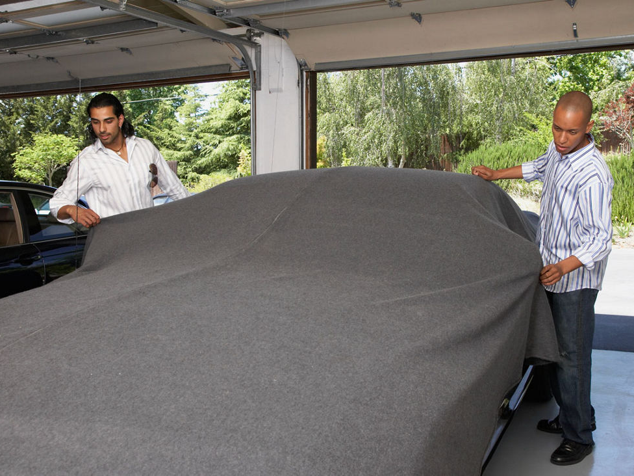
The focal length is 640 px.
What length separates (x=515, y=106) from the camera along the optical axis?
45.7ft

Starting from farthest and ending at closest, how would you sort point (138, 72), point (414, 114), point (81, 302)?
point (414, 114), point (138, 72), point (81, 302)

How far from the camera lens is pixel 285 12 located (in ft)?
21.0

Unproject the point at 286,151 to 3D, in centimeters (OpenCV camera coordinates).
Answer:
(-36, -100, 745)

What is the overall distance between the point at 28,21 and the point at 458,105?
30.2 feet

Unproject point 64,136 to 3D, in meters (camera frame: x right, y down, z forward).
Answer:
(-8.14, -3.26, 20.78)

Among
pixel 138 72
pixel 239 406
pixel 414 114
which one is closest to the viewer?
pixel 239 406

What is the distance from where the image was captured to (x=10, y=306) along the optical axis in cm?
216

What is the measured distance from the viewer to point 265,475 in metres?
1.26

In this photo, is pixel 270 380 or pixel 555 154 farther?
pixel 555 154

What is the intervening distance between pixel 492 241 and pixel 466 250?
0.43 feet

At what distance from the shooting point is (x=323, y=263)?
91.3 inches

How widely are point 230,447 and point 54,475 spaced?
0.35 m

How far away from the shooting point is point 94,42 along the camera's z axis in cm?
754

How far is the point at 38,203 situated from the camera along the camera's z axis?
13.9ft

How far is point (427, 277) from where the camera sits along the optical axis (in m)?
2.20

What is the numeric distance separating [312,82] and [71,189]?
4792 mm

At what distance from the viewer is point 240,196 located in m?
2.88

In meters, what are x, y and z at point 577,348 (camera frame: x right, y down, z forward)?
(1.16, 0.49, 2.86)

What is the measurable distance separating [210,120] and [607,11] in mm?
19589

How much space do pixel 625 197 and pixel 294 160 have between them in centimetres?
774

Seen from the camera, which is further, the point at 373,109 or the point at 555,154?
the point at 373,109
